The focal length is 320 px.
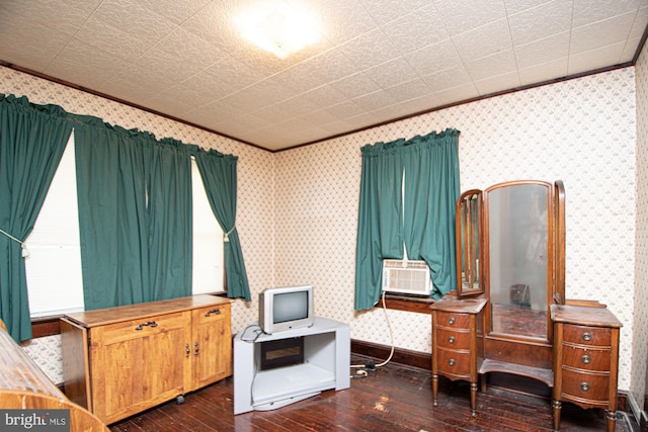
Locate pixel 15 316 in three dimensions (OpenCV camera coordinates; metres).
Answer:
(-2.26, 0.74, 2.36)

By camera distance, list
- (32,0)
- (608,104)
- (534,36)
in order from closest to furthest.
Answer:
(32,0) → (534,36) → (608,104)

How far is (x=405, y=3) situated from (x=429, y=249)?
2.20 metres

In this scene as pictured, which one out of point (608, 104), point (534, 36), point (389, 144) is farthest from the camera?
point (389, 144)

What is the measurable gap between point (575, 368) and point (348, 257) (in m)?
2.34

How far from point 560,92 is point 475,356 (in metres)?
2.31

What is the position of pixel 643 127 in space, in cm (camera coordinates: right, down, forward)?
(227, -62, 228)

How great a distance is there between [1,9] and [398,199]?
3333 millimetres

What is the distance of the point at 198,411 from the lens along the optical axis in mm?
2570

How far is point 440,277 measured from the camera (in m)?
3.20

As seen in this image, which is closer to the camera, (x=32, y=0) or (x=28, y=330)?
(x=32, y=0)

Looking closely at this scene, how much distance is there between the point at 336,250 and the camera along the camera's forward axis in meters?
4.09

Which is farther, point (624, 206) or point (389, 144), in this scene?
point (389, 144)

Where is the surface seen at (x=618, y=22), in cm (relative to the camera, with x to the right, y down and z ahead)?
(184, -121, 201)

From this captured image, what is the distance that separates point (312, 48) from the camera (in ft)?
7.43

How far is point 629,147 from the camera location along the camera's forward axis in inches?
97.0

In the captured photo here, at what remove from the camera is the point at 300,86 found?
9.31 feet

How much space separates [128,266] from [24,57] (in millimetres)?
1804

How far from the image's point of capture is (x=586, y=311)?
2334mm

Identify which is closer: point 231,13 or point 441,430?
point 231,13

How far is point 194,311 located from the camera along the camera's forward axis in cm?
286

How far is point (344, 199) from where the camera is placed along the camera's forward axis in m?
4.06

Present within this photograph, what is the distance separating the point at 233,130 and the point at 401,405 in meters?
3.41
